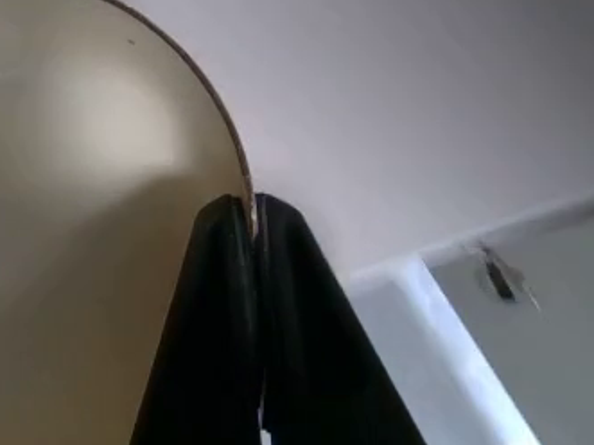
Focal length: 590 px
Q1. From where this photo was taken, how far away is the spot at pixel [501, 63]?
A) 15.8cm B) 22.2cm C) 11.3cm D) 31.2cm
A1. A

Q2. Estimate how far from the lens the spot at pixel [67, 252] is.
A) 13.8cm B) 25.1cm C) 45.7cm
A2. A

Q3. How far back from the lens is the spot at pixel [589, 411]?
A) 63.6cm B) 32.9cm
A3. B

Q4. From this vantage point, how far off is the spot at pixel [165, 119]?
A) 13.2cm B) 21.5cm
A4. A

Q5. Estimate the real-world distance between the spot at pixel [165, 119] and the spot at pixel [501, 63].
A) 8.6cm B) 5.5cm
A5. A

